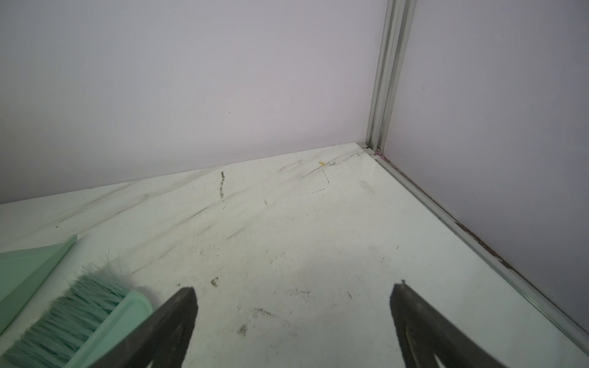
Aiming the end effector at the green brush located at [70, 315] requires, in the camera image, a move down.
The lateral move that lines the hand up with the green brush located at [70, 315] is 0.20 metres to the left.
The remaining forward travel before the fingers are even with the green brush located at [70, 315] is 0.06 metres.
